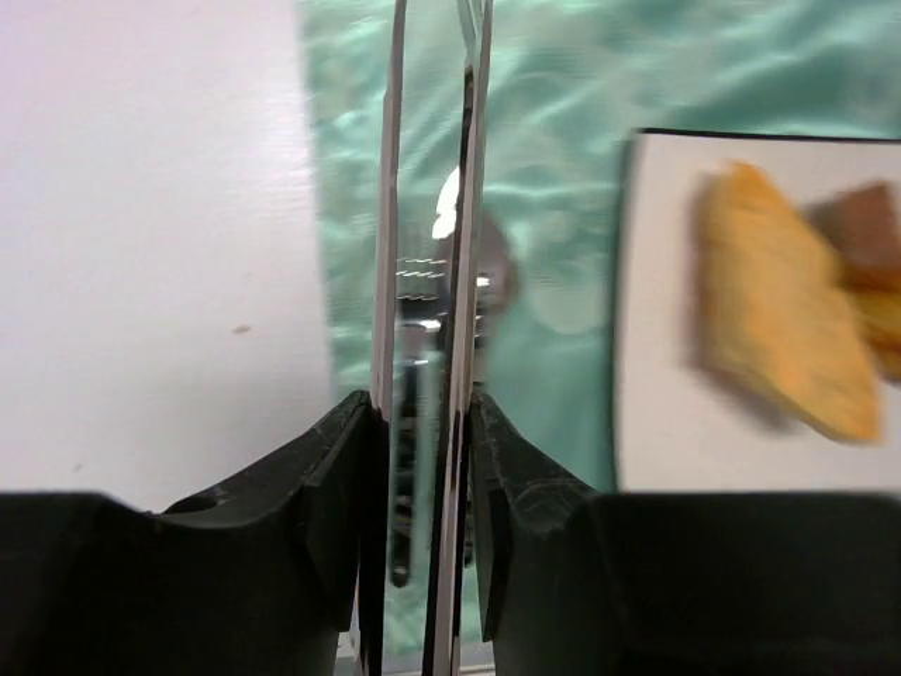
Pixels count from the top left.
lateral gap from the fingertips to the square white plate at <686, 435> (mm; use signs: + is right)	+154
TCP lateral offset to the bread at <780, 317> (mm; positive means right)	+179
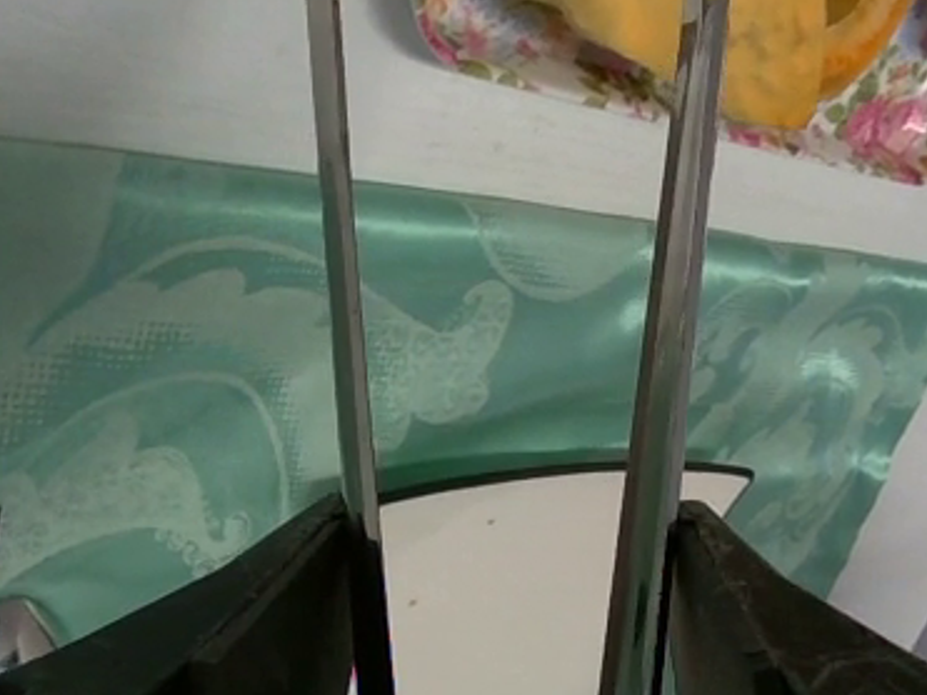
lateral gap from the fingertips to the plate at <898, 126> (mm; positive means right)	+153
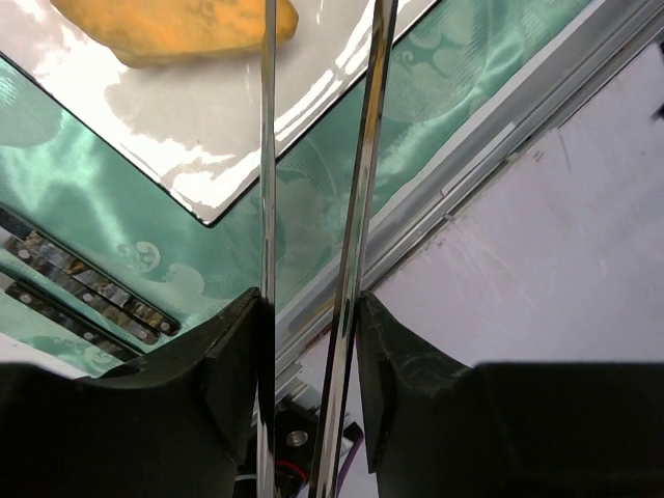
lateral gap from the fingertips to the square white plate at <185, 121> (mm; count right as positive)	-77
